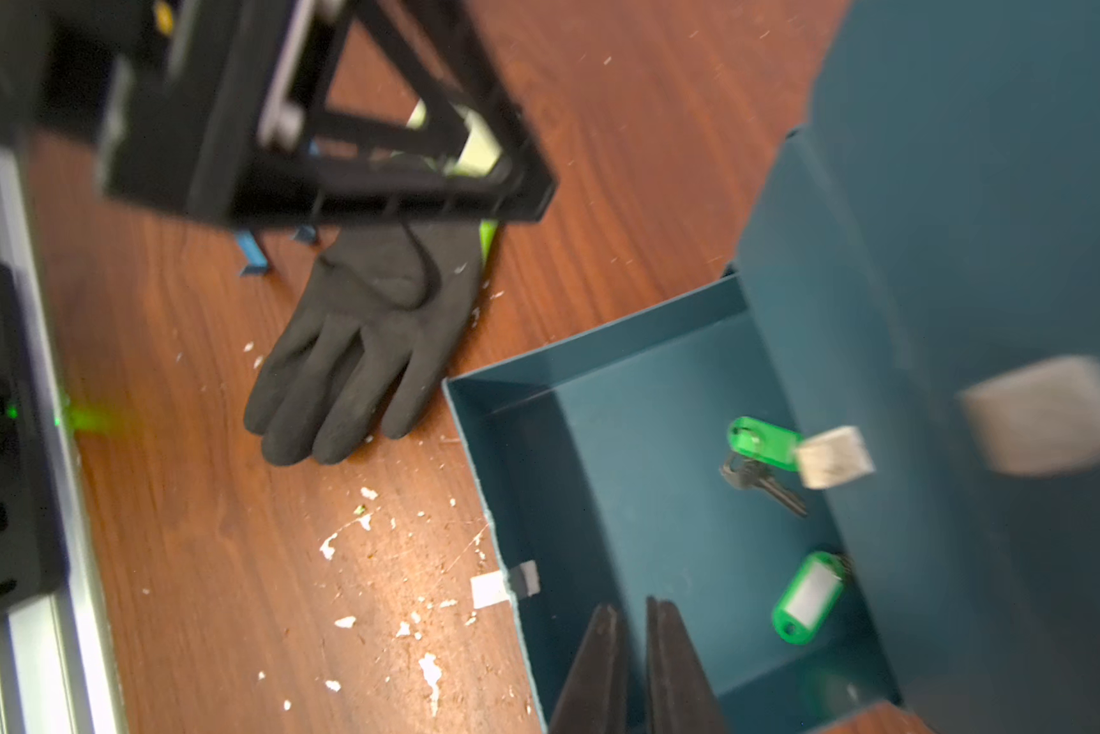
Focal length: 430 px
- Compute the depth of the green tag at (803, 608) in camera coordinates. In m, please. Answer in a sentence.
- The camera sees the green tag at (803, 608) at a depth of 0.229 m.
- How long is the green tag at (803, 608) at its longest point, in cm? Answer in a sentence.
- Based on the photo, the length of the green tag at (803, 608) is estimated at 5.2 cm.
